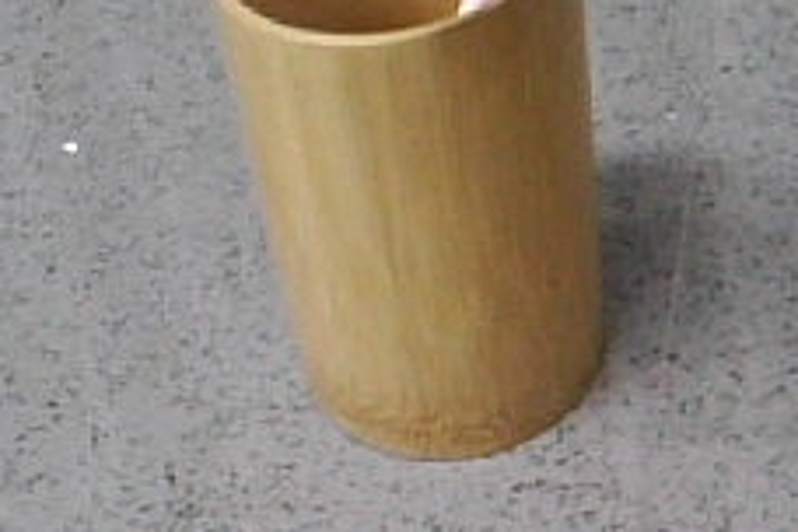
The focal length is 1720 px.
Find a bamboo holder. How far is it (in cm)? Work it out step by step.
Location: (418, 134)
Opposite edges: (260, 184), (589, 103)
Size in the image = sqrt((589 - 260)**2 + (184 - 103)**2) = 339 px
Real size ~ 7.4 cm
Depth = focal length * real size / size in the image = 1720 * 7.4 / 339 = 37.5 cm
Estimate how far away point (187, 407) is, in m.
0.445
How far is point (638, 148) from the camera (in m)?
0.508
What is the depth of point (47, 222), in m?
0.501
